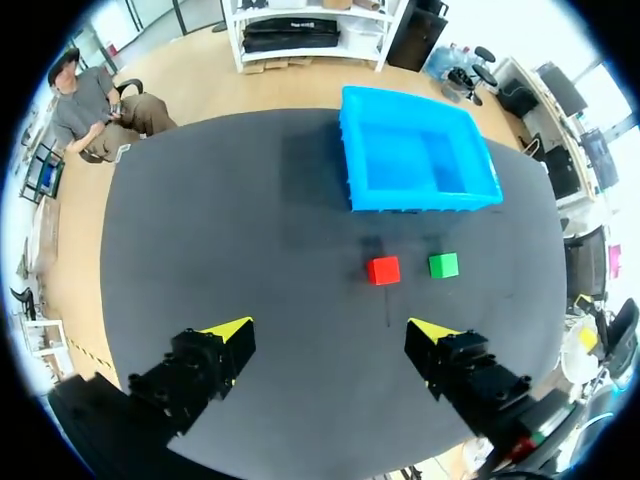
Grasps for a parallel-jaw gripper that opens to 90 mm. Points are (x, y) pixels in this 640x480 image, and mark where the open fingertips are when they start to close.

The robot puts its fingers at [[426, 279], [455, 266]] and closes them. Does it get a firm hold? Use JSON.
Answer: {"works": true}

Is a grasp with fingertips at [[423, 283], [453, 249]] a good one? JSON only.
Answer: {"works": true}

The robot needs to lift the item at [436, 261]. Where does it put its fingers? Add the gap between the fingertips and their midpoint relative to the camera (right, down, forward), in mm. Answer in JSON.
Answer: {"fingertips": [[431, 239], [449, 290]], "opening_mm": 79, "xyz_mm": [155, 29, 263]}

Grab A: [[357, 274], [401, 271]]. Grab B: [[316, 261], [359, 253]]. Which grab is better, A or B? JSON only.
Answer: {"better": "A", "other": "misses"}

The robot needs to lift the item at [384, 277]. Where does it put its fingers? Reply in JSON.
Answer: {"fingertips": [[373, 248], [385, 293]]}

